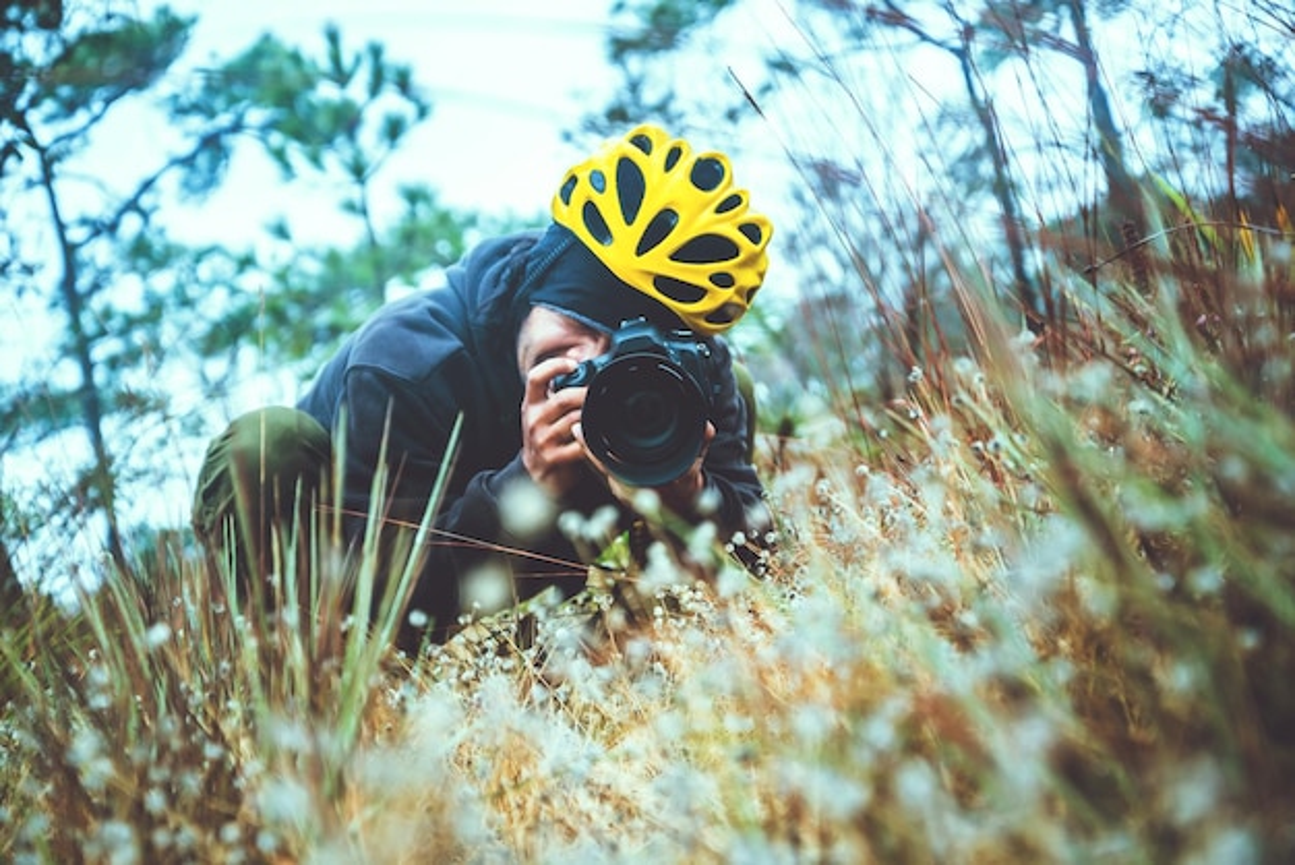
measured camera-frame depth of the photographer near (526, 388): 138 cm
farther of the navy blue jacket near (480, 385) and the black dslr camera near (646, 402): the navy blue jacket
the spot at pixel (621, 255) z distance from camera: 137 cm
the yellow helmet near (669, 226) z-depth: 137 cm
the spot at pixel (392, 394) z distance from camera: 145 cm
